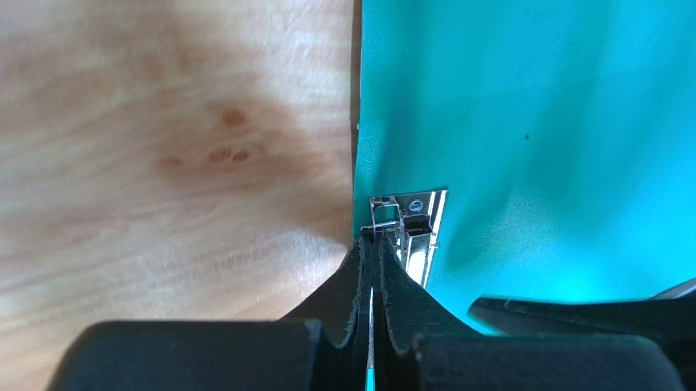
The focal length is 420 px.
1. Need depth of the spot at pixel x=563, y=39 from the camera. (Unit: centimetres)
approximately 12.2 cm
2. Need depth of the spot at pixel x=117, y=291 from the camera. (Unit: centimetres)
approximately 12.2 cm
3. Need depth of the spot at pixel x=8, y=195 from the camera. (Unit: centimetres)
approximately 9.4 cm
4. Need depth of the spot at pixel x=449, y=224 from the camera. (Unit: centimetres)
approximately 16.0 cm
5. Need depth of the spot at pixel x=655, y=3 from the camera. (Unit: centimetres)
approximately 12.3 cm
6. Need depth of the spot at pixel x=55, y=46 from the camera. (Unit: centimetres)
approximately 8.0 cm
